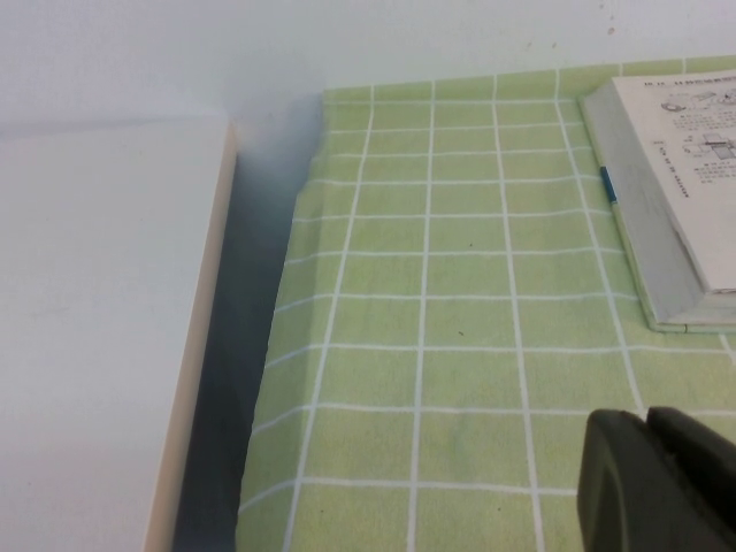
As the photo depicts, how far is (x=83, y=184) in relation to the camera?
52.8 centimetres

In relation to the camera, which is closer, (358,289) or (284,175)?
(358,289)

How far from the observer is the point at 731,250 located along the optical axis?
0.358 meters

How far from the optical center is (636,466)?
9.0 centimetres

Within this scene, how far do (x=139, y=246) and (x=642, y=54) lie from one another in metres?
0.415

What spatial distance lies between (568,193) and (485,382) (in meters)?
0.181

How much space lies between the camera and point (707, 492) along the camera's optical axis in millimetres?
86

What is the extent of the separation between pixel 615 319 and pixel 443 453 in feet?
0.408

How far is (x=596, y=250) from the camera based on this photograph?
16.00 inches

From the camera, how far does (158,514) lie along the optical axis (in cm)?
31.2

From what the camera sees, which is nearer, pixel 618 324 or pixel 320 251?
pixel 618 324

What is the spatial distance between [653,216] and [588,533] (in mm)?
327

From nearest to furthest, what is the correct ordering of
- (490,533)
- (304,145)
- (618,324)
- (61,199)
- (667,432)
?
(667,432) < (490,533) < (618,324) < (61,199) < (304,145)

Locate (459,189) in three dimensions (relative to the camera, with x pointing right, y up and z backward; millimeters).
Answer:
(65, 66, -474)

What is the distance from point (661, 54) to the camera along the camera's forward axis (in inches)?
22.02

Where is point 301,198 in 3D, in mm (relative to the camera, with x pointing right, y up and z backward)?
(-43, 61, -484)

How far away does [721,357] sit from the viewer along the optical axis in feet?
1.094

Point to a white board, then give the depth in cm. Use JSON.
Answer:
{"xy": [92, 334], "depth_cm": 39.5}
